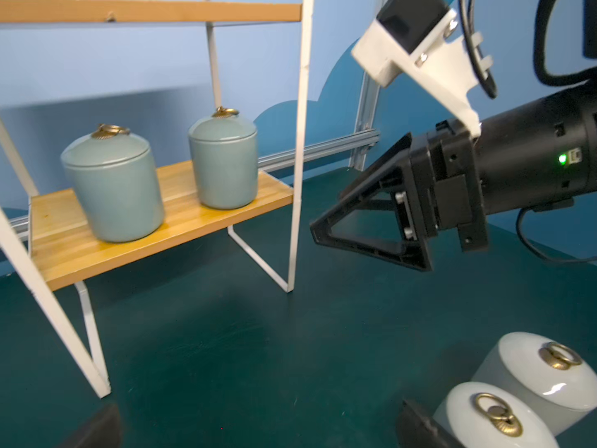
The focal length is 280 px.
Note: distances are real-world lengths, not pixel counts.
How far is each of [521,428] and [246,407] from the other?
0.759 feet

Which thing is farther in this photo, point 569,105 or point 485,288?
point 485,288

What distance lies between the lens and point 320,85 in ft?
2.520

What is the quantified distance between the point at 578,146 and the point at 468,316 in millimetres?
324

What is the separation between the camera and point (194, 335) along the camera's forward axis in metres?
0.342

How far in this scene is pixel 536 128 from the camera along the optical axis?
163mm

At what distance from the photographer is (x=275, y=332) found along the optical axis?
0.360m

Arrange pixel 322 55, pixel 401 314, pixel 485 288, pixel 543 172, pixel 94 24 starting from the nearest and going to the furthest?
1. pixel 543 172
2. pixel 94 24
3. pixel 401 314
4. pixel 485 288
5. pixel 322 55

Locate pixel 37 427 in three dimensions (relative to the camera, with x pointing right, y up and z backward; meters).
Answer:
(-0.269, -0.196, -0.233)

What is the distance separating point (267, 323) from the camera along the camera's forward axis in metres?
0.370

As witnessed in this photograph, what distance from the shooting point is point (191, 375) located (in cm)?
29.9

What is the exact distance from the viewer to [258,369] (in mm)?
316

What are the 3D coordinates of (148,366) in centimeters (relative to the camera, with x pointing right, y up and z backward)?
(-18.2, -16.1, -30.1)

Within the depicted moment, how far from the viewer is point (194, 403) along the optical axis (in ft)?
0.906

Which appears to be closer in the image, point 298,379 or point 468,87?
point 468,87

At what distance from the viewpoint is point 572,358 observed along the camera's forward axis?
0.277 metres

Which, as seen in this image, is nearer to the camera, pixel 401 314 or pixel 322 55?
pixel 401 314

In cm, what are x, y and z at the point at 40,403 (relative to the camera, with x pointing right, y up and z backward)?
(-28.4, -18.3, -25.1)

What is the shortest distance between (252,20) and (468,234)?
229mm

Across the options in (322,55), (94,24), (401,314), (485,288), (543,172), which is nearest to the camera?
(543,172)

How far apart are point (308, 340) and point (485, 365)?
0.604 ft

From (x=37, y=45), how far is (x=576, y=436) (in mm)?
799

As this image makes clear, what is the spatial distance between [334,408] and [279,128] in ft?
2.005
